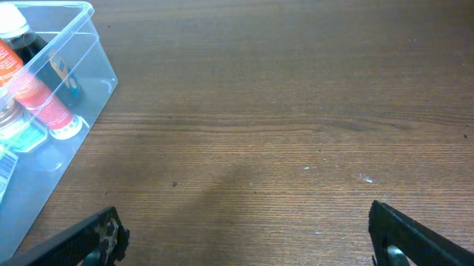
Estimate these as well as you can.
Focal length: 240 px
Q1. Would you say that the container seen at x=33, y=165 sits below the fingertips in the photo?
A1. No.

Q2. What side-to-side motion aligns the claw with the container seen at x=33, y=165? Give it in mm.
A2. 181 millimetres to the left or so.

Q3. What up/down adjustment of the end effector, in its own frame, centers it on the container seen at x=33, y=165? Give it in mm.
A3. Go 45 millimetres down.

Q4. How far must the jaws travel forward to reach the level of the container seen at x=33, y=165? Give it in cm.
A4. The container seen at x=33, y=165: 10.8 centimetres.

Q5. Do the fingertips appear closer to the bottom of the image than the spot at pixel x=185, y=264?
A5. No.

